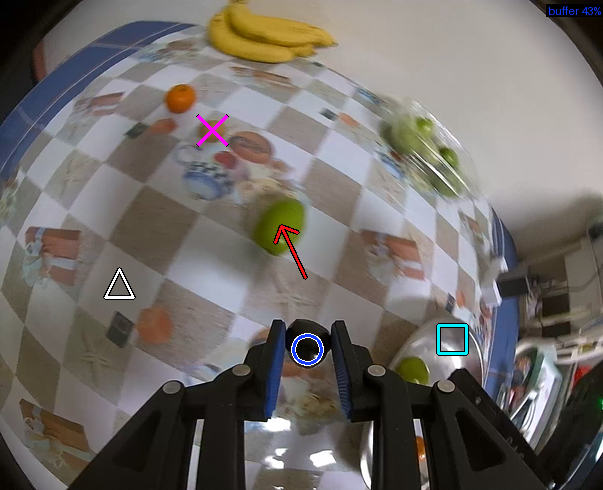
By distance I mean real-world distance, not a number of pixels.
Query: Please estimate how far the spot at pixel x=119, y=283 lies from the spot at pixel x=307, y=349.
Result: 15.7 centimeters.
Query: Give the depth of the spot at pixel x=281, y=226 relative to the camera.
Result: 17.4 centimeters.
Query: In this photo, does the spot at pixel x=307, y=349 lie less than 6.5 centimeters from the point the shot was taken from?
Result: No.
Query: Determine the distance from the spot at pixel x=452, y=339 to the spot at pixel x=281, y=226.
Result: 26.0 centimeters.
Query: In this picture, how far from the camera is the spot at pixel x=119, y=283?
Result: 14.3 centimeters.
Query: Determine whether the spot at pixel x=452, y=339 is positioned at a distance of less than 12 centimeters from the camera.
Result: No.
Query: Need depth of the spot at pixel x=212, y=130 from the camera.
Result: 18.5 centimeters.
